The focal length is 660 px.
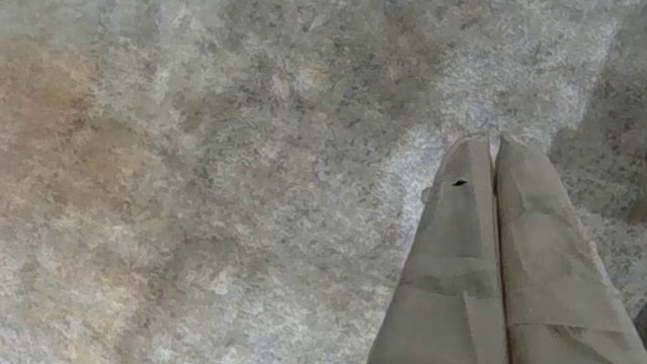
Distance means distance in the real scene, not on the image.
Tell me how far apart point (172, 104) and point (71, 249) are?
0.150 metres

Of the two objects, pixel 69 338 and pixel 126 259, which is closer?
pixel 126 259

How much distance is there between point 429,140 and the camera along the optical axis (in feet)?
1.435

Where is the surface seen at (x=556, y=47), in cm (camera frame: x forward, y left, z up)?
(39.6, -14.7, 8.6)

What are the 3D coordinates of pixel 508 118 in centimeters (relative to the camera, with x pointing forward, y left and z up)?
(42.1, -12.3, 4.2)

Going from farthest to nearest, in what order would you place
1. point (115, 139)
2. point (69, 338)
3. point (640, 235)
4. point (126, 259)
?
point (69, 338)
point (126, 259)
point (115, 139)
point (640, 235)

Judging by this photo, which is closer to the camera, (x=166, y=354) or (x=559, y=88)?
(x=559, y=88)

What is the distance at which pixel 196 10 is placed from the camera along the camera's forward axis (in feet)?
1.430

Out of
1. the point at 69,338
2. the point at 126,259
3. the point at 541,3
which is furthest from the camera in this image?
the point at 69,338

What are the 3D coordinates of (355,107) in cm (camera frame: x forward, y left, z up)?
(43.9, -2.3, 4.9)

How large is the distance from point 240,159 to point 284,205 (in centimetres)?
4.5

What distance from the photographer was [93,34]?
457 millimetres

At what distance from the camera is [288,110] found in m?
0.449

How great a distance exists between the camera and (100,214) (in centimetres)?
51.2

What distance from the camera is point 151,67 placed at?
1.501 ft

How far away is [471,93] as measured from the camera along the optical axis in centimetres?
41.9

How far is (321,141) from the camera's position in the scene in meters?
0.453

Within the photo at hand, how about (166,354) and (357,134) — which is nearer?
(357,134)

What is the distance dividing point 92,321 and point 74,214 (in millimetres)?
94

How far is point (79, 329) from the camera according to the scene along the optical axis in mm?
559

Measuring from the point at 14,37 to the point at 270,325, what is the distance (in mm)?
268

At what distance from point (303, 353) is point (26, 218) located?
0.754ft
